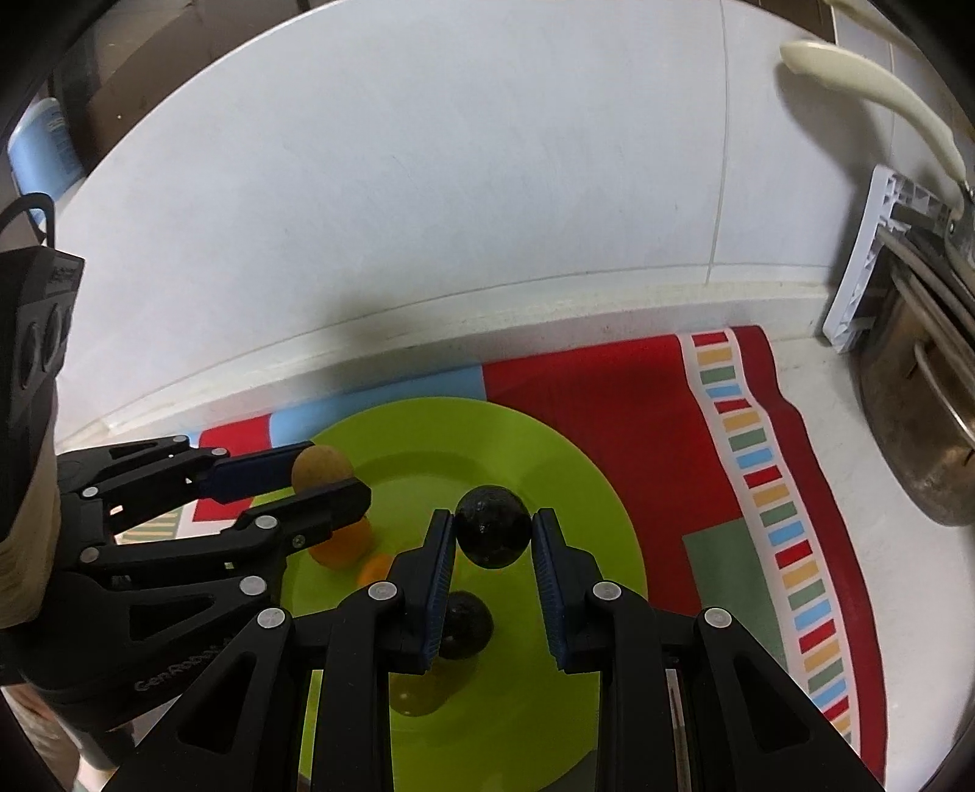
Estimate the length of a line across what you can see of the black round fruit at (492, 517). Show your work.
True span ≈ 2.8 cm
Edges: (489, 485), (498, 569)
Span in the image = √((498 − 489)² + (569 − 485)²) = 84 px
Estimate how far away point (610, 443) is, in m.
0.197
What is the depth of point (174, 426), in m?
0.240
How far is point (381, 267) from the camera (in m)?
0.189
